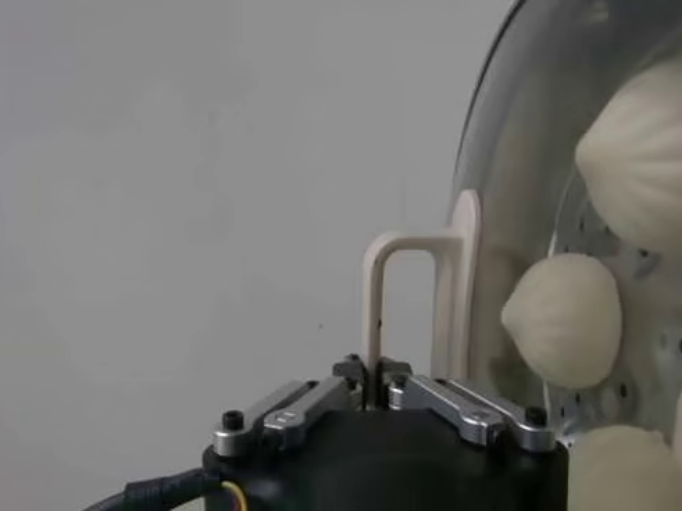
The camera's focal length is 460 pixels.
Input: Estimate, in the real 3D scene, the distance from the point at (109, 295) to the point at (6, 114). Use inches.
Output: 9.1 inches
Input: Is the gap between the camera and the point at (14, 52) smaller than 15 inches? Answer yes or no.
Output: no
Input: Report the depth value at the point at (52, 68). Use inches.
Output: 20.0 inches
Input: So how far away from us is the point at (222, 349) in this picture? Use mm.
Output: 527 millimetres
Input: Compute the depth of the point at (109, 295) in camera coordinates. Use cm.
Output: 52.8 centimetres
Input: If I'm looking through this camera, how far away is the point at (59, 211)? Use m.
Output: 0.522 metres
